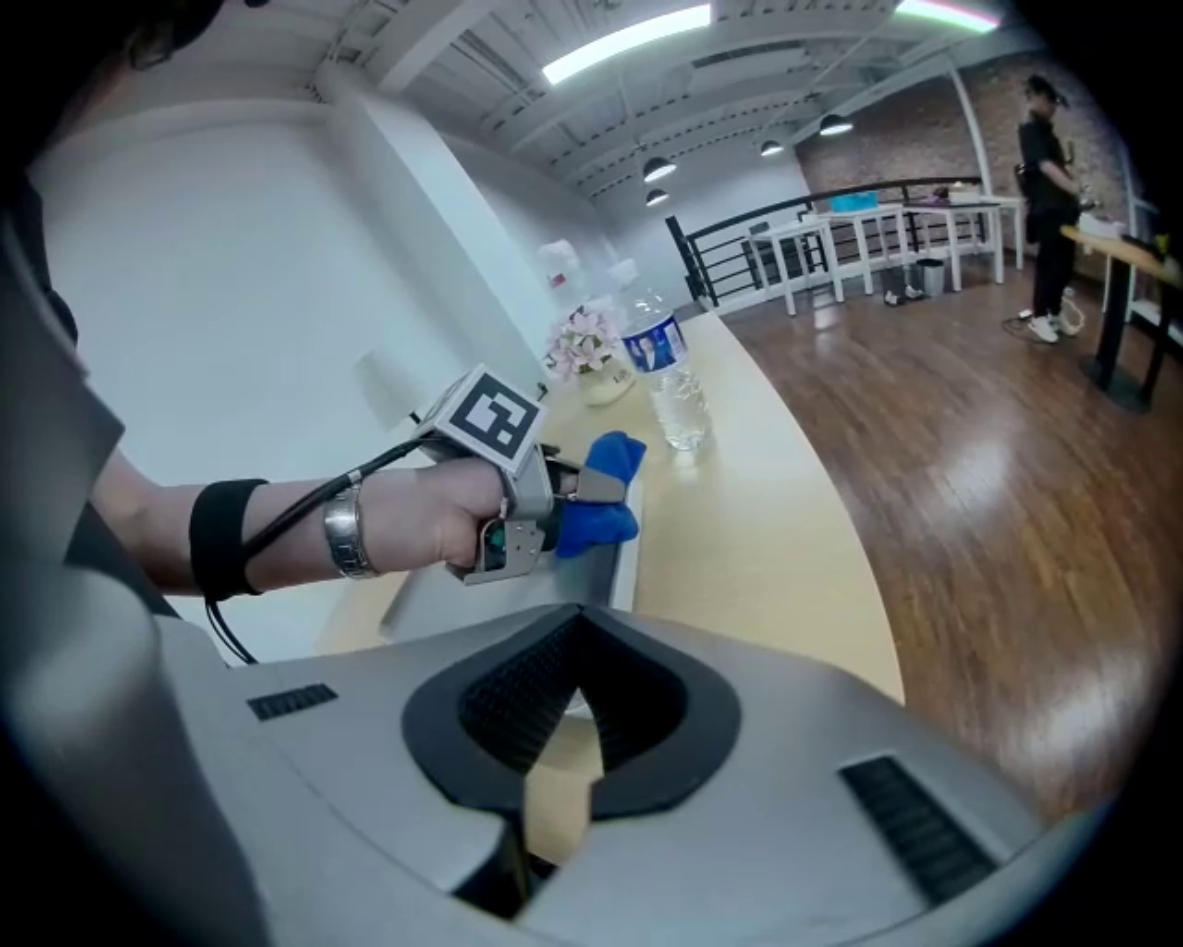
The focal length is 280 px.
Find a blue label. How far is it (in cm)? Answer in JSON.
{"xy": [658, 346], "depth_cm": 26.5}
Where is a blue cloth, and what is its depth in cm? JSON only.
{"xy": [588, 524], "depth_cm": 25.3}
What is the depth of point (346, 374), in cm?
73.3
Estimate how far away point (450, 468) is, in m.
0.188
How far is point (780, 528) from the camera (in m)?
0.211
